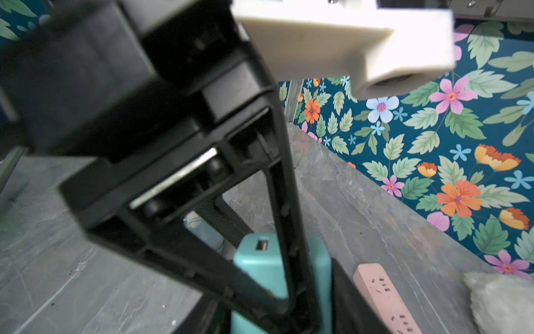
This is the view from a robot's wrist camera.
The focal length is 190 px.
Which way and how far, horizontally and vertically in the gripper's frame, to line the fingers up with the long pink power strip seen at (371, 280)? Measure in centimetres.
14 cm to the right, 18 cm down.
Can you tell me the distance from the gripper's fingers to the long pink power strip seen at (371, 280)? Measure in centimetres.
25 cm.
